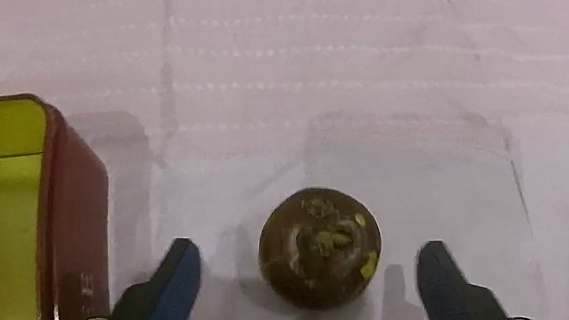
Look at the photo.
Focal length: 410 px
How wide is the dark brown mangosteen where the fingers would close on it in millimeters?
Roughly 39 mm.
From where this photo was taken, how far away is the dark brown mangosteen in millimeters?
124 mm, roughly.
